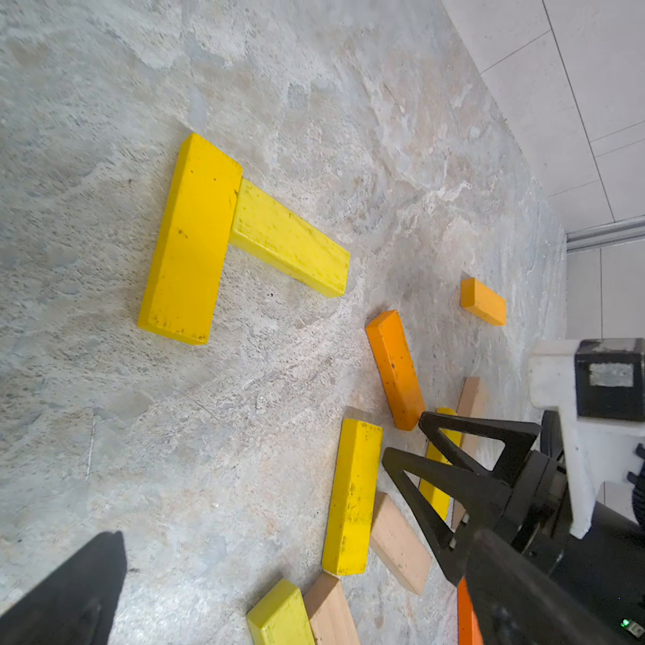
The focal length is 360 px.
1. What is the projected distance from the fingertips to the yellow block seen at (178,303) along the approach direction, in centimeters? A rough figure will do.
8 centimeters
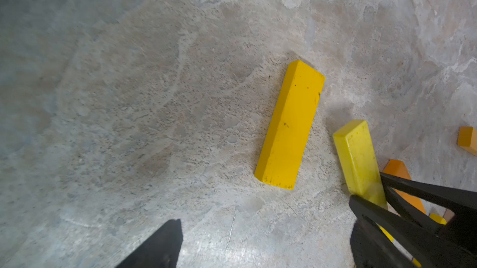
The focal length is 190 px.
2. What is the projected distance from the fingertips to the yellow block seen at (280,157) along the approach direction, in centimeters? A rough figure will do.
5 centimeters
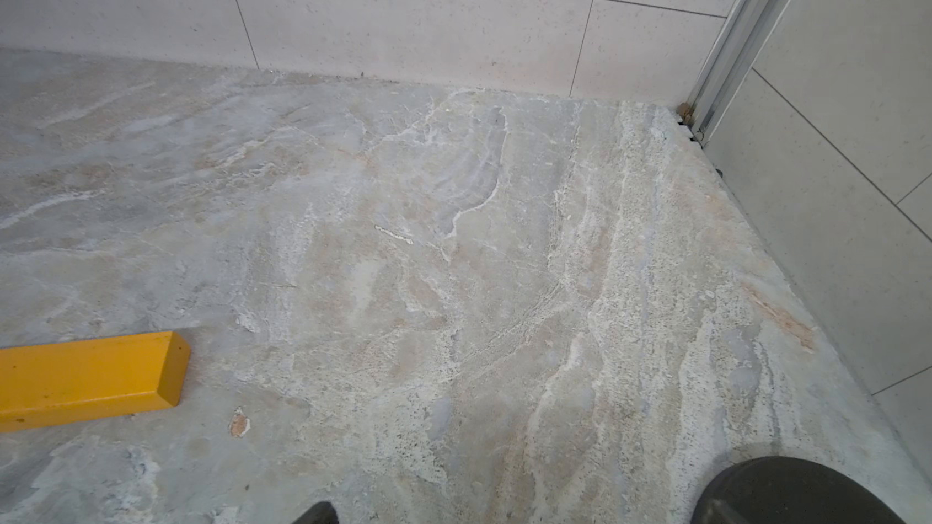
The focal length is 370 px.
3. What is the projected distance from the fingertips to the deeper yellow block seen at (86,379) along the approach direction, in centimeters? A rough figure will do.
6 centimeters
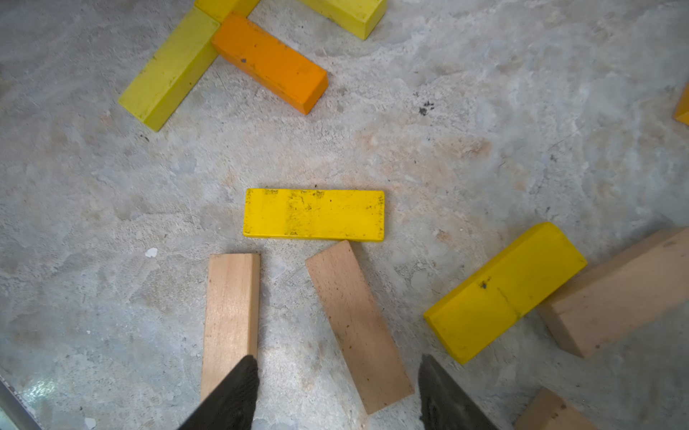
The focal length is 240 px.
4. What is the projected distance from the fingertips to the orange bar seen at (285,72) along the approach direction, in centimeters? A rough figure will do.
14 centimeters
